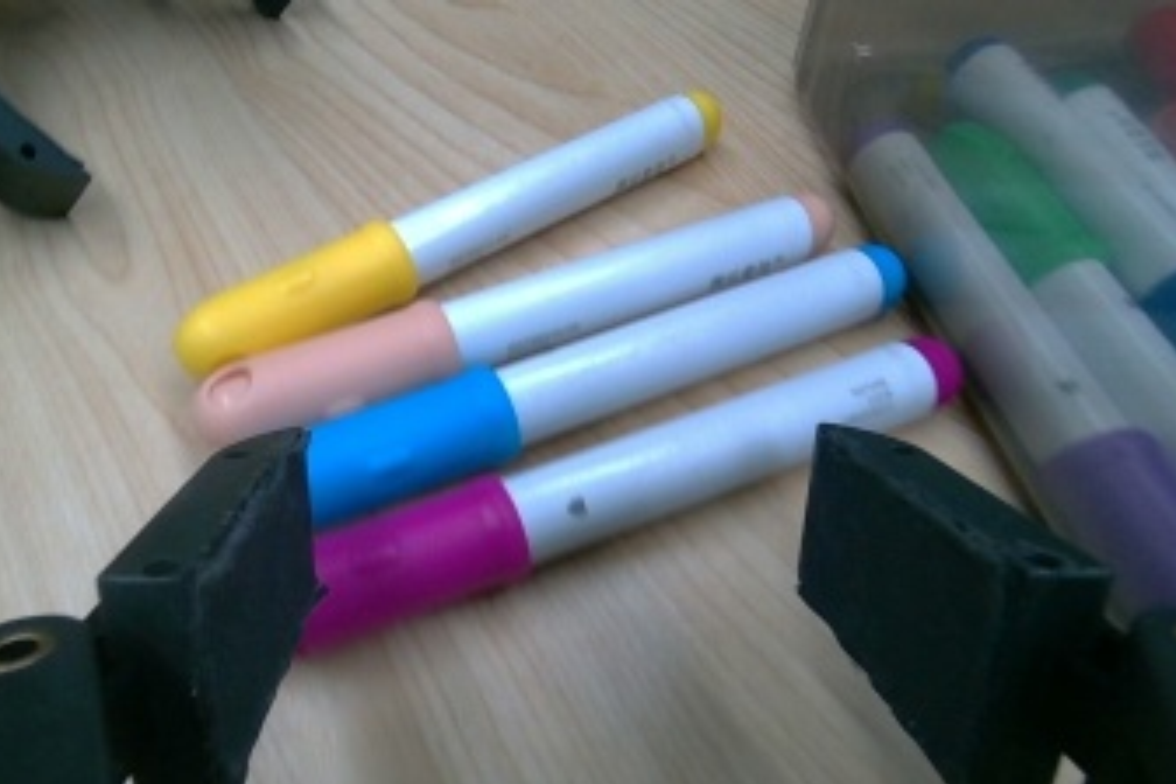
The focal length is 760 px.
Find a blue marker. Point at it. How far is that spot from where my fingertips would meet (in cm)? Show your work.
Where the fingertips would meet: at (552, 464), depth: about 11.2 cm
Blue marker: at (446, 432), depth: about 12.6 cm
Ahead = object depth - fingertip depth = 12.6 - 11.2 = 1.4 cm
Right of the fingertips: about -1.6 cm
Down from the fingertips: about -0.5 cm
Distance = sqrt(ahead^2 + right^2 + down^2) = sqrt(1.4^2 + (-1.6)^2 + (-0.5)^2) = 2.2 cm
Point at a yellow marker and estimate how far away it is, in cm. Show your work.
Location: (362, 274)
Edge pixels: (435, 201), (464, 264)
Size in pixels = sqrt((464 - 435)^2 + (264 - 201)^2) = 69 px
Physical size: about 1.4 cm
Distance = focal length * physical size / size in pixels = 760 * 1.4 / 69 = 15.4 cm
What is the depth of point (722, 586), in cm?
12.8
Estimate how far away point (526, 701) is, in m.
0.117
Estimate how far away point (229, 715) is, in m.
0.067
